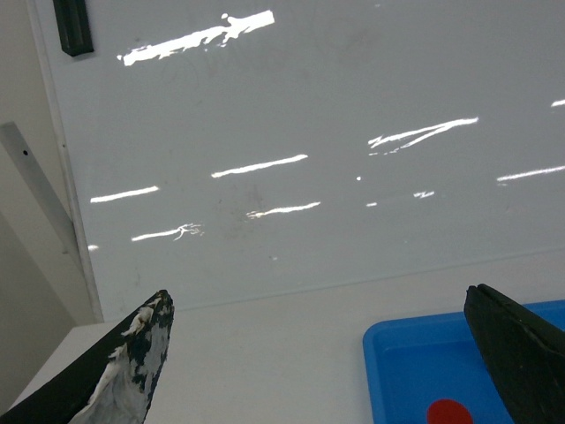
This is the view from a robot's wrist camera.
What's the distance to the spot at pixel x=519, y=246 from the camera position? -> 59.7 centimeters
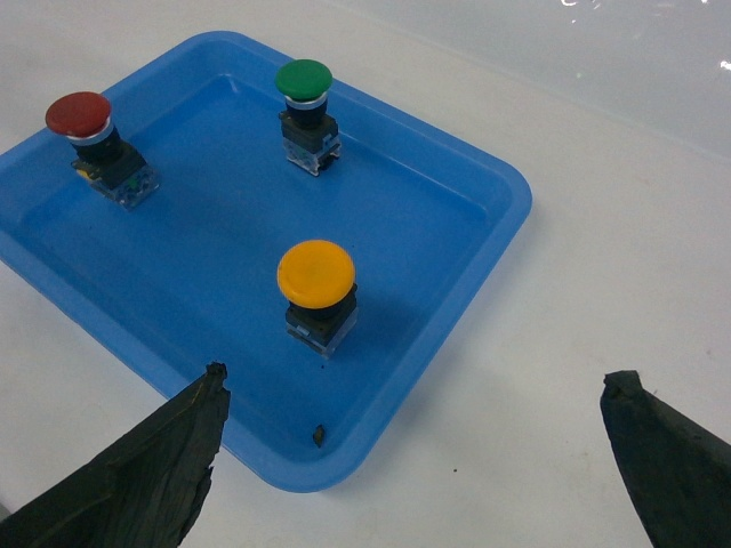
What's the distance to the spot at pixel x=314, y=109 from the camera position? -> 30.3 centimeters
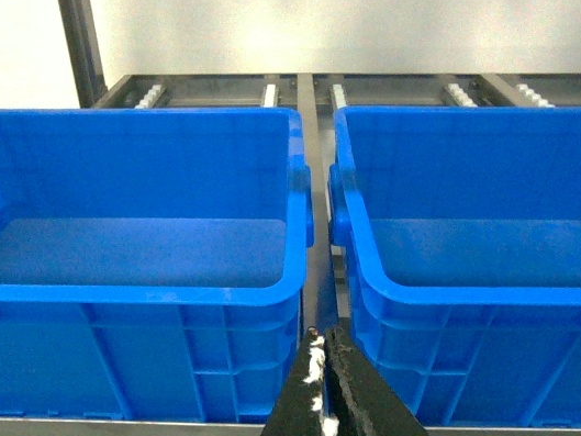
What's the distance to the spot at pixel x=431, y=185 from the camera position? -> 57.8 centimeters
